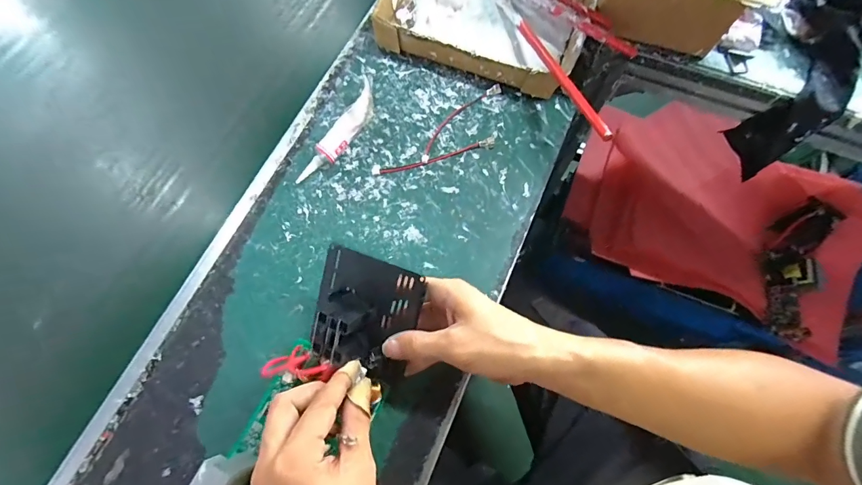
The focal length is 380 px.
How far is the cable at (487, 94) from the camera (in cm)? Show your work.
Edges: (421, 158), (499, 84)
Real size ≈ 12.1 cm
Apparent size = √((499 − 421)² + (158 − 84)²) = 108 px
Depth = focal length × real size ÷ apparent size = 380 × 12.1 ÷ 108 = 42.6 cm
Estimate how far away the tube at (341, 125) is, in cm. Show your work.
Edges: (369, 77), (295, 183)
Real size ≈ 13.7 cm
Apparent size = √((369 − 295)² + (183 − 77)²) = 129 px
Depth = focal length × real size ÷ apparent size = 380 × 13.7 ÷ 129 = 40.4 cm
